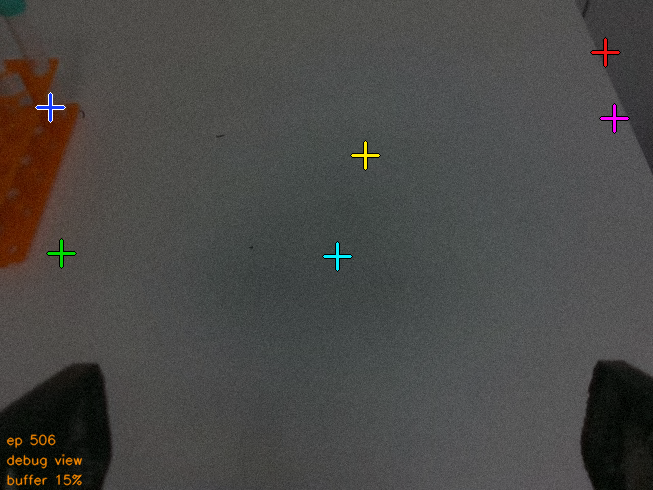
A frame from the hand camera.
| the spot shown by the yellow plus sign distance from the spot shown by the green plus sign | 24.3 centimetres |
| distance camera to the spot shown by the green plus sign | 45.5 centimetres |
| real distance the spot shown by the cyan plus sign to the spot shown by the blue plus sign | 26.4 centimetres |
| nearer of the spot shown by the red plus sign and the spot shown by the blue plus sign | the spot shown by the blue plus sign |
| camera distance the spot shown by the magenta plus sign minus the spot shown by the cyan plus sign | 7.9 centimetres |
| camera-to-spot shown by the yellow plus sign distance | 50.7 centimetres |
